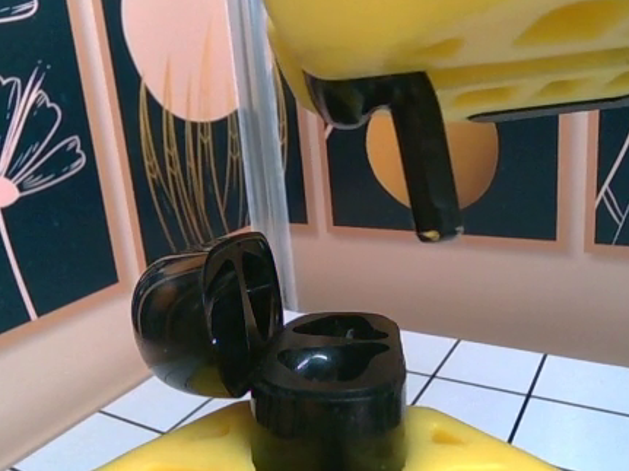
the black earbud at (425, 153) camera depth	65 millimetres
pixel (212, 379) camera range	79 millimetres
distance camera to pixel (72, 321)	620 millimetres
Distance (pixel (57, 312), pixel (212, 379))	586 millimetres
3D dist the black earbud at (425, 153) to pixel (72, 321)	626 millimetres
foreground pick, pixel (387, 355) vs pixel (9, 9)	pixel (387, 355)
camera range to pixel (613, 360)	679 millimetres
